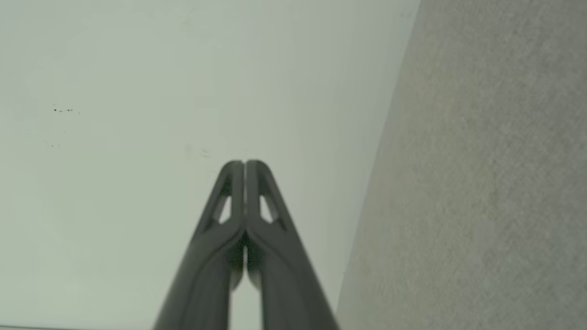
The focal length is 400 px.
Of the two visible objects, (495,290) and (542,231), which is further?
(495,290)

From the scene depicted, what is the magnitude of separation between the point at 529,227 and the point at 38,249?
2.647 feet

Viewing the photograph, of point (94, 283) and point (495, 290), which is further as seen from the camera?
point (94, 283)

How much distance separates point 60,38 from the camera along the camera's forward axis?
1.780 feet

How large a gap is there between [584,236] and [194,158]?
1.808ft

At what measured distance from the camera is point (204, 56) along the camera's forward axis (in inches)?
22.16

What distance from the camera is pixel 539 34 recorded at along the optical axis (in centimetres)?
18.1

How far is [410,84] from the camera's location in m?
0.309

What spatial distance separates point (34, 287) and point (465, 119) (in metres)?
0.876

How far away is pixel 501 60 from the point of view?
0.204 m

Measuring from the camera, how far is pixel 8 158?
0.598 m

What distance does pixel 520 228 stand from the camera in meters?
0.197

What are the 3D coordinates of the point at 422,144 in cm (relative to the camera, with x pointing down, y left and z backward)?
(-1.5, -8.9, -28.7)

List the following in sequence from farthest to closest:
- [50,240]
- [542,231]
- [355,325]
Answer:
[50,240] > [355,325] > [542,231]

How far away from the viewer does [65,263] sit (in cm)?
73.2

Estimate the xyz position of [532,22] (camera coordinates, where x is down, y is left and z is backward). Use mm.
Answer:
(-64, -107, -185)

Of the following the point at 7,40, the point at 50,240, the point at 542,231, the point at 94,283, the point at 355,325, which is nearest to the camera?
the point at 542,231

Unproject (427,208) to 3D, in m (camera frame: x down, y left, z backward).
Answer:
(0.029, -0.090, -0.280)

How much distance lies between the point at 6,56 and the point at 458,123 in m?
0.626

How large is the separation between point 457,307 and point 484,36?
0.510 ft

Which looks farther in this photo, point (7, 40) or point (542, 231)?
point (7, 40)

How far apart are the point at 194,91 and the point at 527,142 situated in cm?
48.4

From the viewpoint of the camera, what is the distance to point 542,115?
181 millimetres
